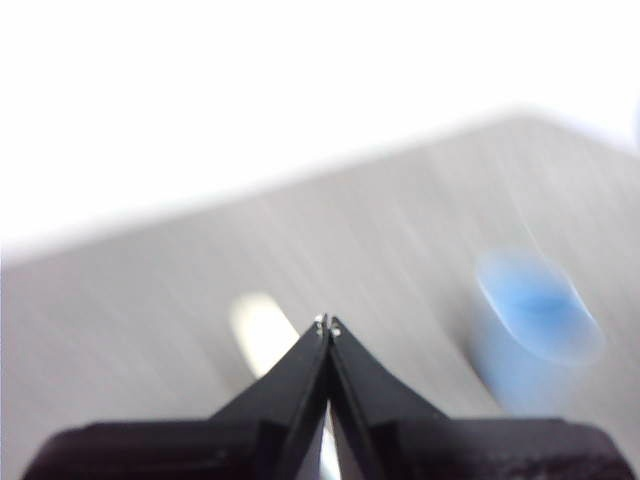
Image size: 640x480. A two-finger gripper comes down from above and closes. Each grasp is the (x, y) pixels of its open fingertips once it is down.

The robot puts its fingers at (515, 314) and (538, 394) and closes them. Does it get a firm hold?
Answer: No

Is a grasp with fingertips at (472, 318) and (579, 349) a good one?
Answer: Yes

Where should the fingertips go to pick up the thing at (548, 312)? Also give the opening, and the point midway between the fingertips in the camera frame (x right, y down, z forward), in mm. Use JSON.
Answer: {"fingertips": [[474, 311], [577, 356]], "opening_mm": 90, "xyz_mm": [176, 83, 410]}

